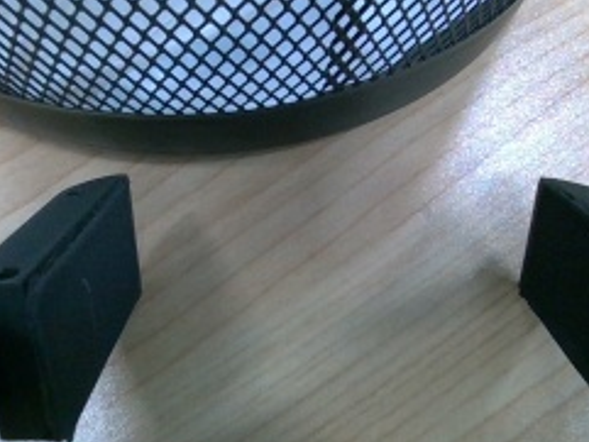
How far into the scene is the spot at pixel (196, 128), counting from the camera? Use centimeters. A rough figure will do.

10 centimeters

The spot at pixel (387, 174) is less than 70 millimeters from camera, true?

No

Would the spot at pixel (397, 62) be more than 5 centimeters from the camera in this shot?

Yes

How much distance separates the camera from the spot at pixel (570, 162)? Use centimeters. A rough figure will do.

12 centimeters

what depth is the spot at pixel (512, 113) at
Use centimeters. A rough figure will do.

12 centimeters

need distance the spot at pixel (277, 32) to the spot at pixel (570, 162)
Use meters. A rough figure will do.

0.08 meters

